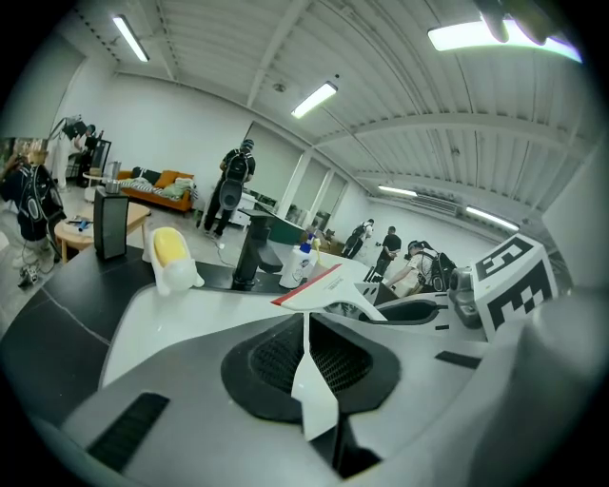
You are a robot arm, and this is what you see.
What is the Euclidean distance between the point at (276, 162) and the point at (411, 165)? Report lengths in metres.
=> approx 3.241 metres
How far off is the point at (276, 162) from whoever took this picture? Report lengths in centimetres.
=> The point at (276, 162) sits about 341.1 centimetres away.
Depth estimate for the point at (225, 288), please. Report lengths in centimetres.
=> That's 29.0 centimetres.
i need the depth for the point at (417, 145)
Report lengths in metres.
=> Close to 1.839 metres.
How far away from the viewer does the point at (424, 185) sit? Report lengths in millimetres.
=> Somewhere near 2563 millimetres.
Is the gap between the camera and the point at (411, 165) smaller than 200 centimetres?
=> no
